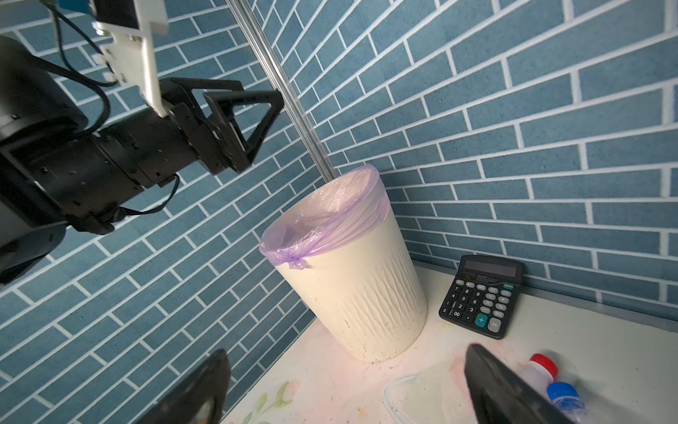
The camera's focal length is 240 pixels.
Query: How far is the black calculator at (482,294) from where the picture was taken? Tell me briefly.
Result: Estimated at 46.3 cm.
Query: Does the point at (580,106) fall at a range of less than 52 cm from the camera? (Y/N)
Result: Y
Query: Find the distance between the blue-capped bottle at (563,396) and the camera. Tell me briefly.
Result: Estimated at 28.6 cm.
